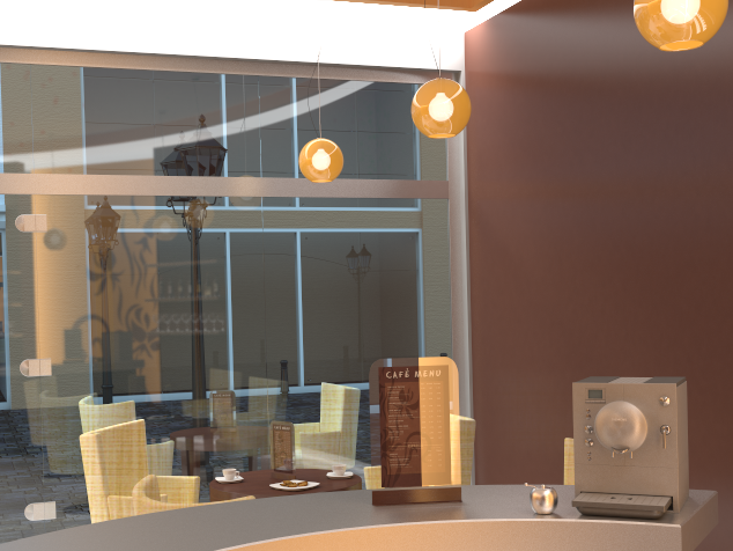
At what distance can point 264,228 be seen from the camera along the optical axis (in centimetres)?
765

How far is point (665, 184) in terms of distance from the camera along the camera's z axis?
230 inches

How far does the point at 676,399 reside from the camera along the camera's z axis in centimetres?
272

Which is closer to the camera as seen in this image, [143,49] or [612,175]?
[612,175]

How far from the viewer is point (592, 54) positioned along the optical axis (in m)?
6.58

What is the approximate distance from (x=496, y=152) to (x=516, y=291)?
1072 mm

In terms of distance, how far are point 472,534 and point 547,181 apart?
4.73 m

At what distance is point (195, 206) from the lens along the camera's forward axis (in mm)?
7466

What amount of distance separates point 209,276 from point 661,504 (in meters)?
5.25

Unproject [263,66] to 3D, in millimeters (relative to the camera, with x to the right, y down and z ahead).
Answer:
(-773, -1551, 7690)

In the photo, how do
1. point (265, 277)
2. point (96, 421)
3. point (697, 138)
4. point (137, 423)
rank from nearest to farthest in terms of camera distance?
1. point (697, 138)
2. point (137, 423)
3. point (96, 421)
4. point (265, 277)

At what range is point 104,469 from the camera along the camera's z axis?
546 cm

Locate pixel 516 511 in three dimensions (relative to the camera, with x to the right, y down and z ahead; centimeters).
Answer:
(40, 64, 277)

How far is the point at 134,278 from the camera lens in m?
7.28

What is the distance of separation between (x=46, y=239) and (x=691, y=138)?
425 cm

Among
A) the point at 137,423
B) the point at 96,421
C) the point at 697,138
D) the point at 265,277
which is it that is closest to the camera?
the point at 697,138

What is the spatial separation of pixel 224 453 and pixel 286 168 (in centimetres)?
217

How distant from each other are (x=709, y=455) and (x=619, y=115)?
211cm

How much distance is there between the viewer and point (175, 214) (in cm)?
741

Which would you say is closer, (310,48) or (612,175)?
(612,175)

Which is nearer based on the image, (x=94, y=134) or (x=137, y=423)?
(x=137, y=423)

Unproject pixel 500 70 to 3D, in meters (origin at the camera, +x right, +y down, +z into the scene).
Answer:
(0.98, -1.51, 7.71)

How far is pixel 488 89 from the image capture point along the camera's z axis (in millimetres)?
7879
